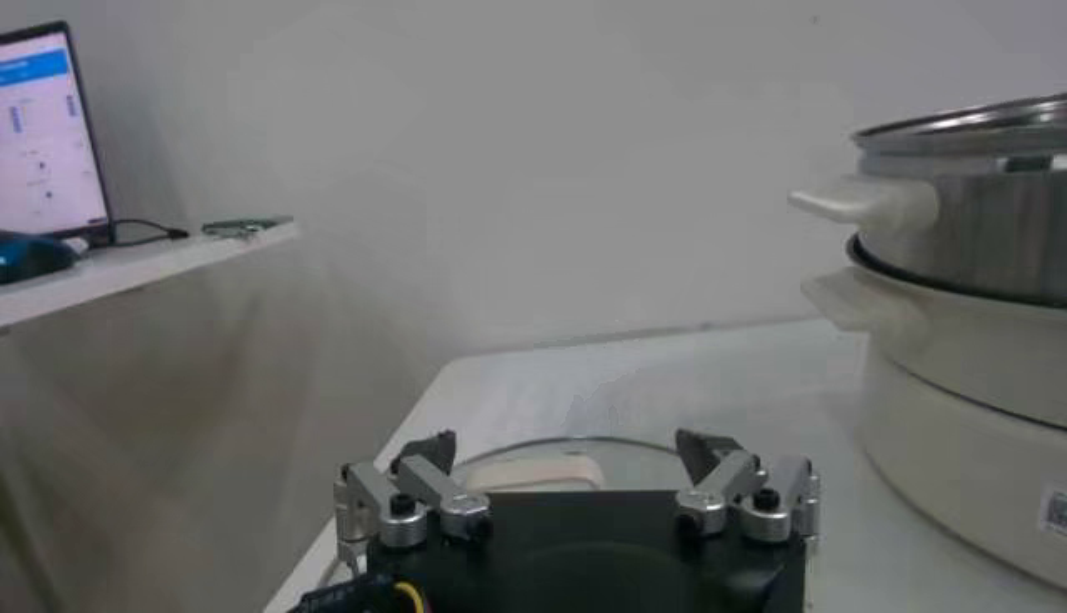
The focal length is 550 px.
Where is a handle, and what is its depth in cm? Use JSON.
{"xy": [891, 205], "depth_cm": 26.4}
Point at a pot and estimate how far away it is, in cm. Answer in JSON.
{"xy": [954, 199], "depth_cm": 24.8}
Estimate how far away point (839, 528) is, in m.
0.321
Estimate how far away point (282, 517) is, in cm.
83.9
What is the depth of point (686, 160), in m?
0.618
